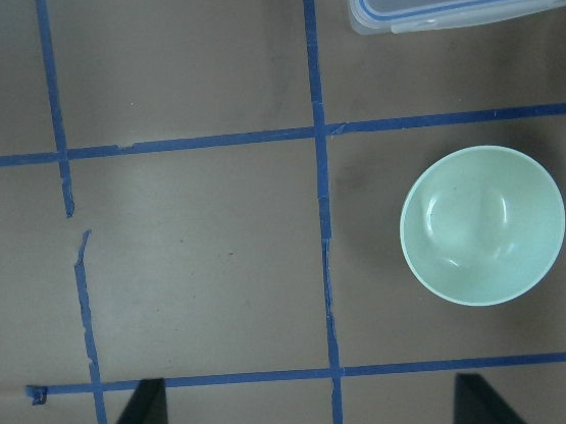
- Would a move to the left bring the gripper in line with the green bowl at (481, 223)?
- no
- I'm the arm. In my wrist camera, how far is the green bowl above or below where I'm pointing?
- Offset is 1.9 centimetres up.
